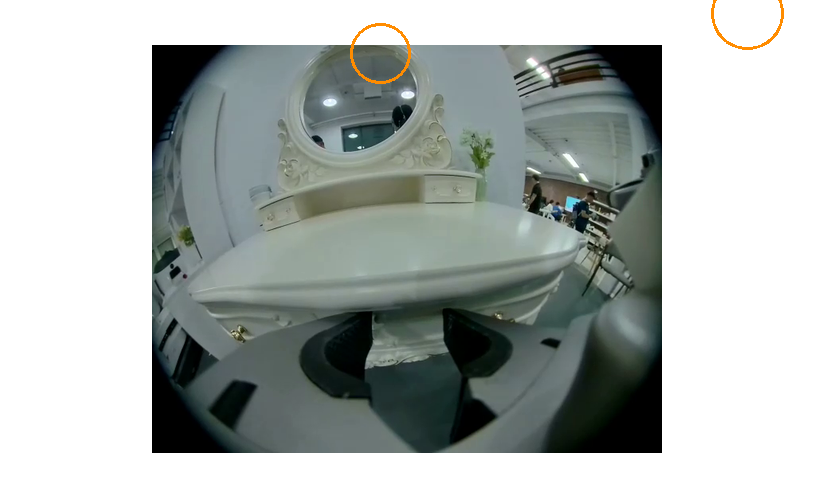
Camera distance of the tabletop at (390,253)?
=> Around 7.9 centimetres.
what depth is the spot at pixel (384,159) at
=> Around 34.2 centimetres.
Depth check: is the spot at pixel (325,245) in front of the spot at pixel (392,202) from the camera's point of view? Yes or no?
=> Yes.
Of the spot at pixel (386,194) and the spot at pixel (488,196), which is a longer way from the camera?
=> The spot at pixel (488,196).
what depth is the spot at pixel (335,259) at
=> Around 8.3 centimetres.
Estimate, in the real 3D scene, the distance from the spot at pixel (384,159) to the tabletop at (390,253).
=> Around 40.5 centimetres.
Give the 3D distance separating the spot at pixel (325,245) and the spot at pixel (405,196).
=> Around 32.1 centimetres.
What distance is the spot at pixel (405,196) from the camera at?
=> Around 36.9 centimetres.
